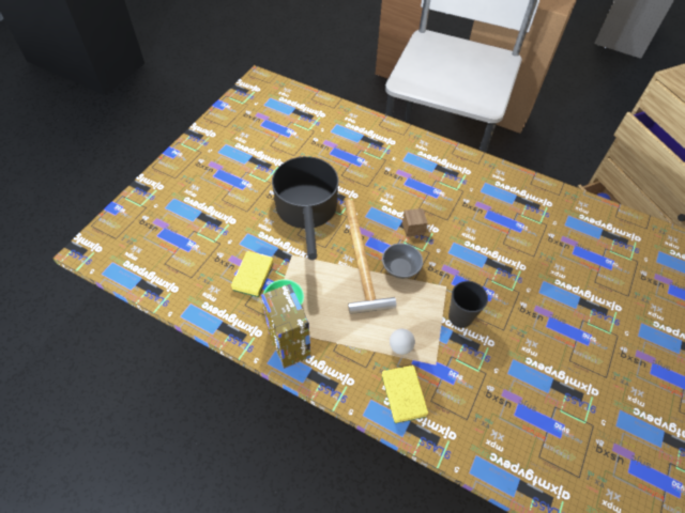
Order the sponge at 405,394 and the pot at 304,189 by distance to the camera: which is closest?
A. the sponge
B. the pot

A.

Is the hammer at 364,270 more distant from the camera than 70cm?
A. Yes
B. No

A.

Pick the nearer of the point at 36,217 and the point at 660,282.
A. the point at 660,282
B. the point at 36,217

A.

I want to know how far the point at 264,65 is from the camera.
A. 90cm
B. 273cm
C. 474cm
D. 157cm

B.

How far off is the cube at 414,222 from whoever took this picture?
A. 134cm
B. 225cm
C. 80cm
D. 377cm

A.

